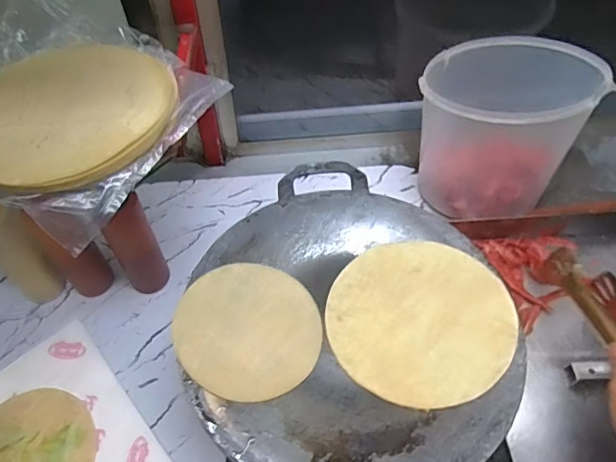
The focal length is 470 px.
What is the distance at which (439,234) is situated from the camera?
21.89 inches

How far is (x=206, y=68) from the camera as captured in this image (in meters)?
0.706

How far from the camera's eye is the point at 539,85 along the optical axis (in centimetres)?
71.5

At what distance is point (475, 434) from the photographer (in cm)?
43.0

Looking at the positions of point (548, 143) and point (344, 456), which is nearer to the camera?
point (344, 456)

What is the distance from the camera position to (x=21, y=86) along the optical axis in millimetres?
472

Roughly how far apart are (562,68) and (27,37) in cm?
69.3

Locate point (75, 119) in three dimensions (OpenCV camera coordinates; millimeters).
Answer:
(-231, -111, 450)

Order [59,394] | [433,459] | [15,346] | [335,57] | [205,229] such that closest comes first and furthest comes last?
[433,459], [59,394], [15,346], [205,229], [335,57]

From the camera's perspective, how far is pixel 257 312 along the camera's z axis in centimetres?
50.5

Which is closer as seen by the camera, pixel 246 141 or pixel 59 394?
pixel 59 394

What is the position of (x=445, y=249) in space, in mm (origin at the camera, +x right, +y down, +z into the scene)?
(148, 21, 544)

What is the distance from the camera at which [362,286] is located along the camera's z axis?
531mm

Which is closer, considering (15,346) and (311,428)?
(311,428)

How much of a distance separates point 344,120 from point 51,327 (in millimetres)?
614

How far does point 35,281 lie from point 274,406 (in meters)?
0.436

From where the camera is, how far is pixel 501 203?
28.00 inches

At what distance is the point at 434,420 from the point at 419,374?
4.4cm

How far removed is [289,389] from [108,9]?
0.536m

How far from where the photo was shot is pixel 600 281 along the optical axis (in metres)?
0.617

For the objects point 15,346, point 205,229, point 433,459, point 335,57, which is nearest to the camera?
point 433,459

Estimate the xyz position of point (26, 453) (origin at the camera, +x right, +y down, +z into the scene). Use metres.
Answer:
(-0.335, 0.265, 0.511)

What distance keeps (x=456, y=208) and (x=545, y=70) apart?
214mm
